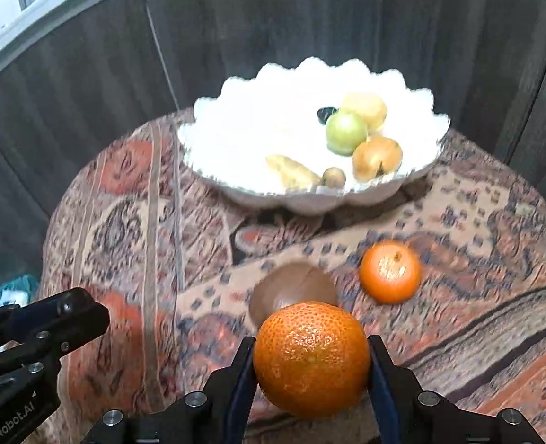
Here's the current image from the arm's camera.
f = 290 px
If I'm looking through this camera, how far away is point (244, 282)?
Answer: 24.0 cm.
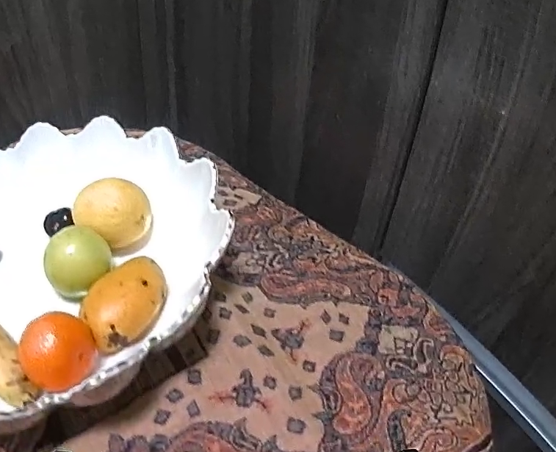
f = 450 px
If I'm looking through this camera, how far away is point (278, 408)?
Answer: 24.6 cm.
